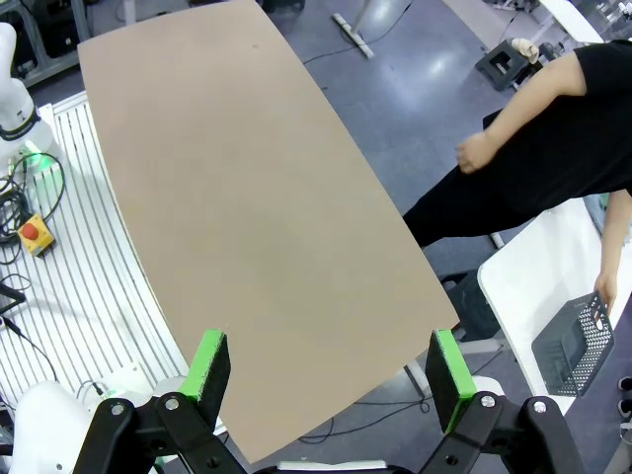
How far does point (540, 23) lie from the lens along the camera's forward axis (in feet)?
13.269

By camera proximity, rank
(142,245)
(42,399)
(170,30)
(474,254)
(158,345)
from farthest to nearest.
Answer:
(474,254) > (170,30) > (158,345) > (142,245) > (42,399)

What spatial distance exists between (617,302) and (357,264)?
1219mm

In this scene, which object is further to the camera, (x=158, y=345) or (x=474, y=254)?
(x=474, y=254)

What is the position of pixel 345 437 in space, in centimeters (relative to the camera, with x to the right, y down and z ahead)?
(13.4, 92.9, 155.5)

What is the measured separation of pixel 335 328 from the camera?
748mm

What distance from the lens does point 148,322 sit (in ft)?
2.524

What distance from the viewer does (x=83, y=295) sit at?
2.404 feet

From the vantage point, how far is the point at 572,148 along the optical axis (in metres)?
0.694

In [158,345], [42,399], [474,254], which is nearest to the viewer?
[42,399]

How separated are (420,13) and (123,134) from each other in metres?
3.189

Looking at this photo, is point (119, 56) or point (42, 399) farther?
point (119, 56)

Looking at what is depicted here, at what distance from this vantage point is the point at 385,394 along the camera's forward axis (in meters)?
1.677

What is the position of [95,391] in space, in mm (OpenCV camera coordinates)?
(-493, 325, 642)

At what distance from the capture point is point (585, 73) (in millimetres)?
583

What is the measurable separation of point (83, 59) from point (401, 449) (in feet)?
6.835

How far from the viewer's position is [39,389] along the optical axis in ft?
1.174

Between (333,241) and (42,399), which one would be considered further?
(333,241)

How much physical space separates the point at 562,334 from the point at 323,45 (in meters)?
2.275

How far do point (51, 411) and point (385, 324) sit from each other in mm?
673

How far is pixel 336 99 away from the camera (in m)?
2.108

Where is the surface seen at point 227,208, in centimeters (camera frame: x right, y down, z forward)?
(-19.5, -7.9, 75.9)

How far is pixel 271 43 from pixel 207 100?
0.964 feet
